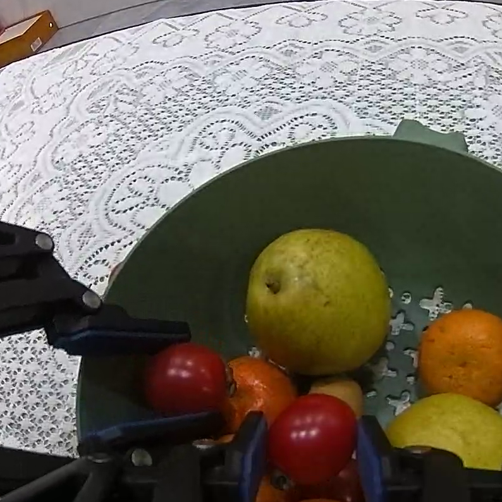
Should someone behind the camera, looking the same way, grab the orange at pixel <469, 353> with their right or left hand to avoid reaching across their body? right
Trimming the image from the bottom edge upward, which of the red fruit at pixel <311, 441> or the orange at pixel <469, 353> stays visible longer? the orange
Does a push to the left in the image carry the red fruit at pixel <311, 441> toward or away from the orange at pixel <469, 353>? away from
Zoomed in at the bottom of this image and scrolling up, which of the red fruit at pixel <311, 441> or the orange at pixel <469, 353> comes into view first? the red fruit
Would the green bowl at pixel <454, 232> have to move rightward in the picture to reach its centre? no
